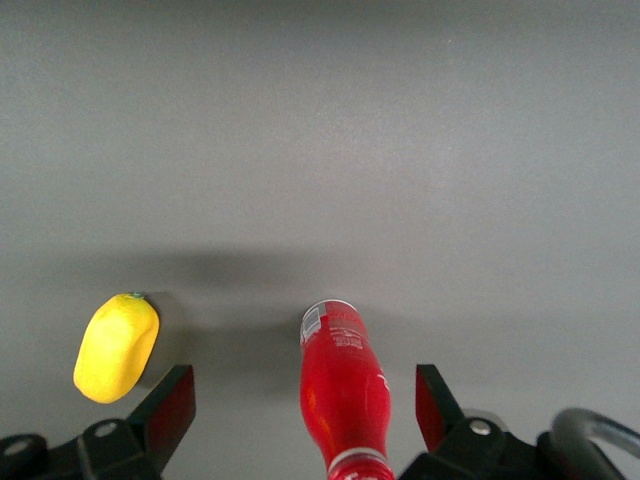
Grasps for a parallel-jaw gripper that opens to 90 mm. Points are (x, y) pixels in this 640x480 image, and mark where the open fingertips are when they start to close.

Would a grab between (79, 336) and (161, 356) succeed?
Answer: Yes

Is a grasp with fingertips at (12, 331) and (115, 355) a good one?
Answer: No

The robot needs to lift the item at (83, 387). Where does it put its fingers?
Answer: [[83, 326], [161, 352]]

